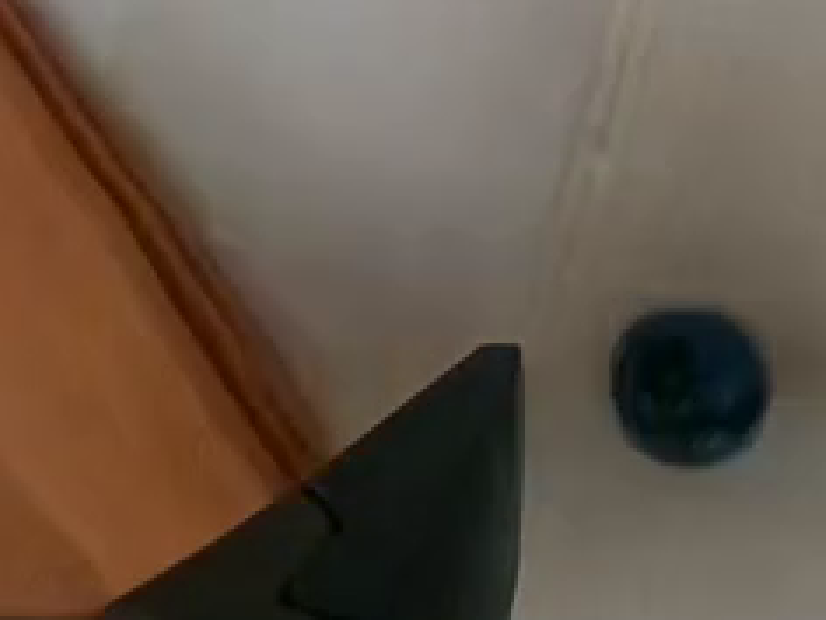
### How much jaw opening does the dark berry located at 684,387 require? Tell me briefly.
Around 0.7 in across.

### For this image, determine the depth of the dark berry located at 684,387. Tell me briefly.
4.7 in from the camera.

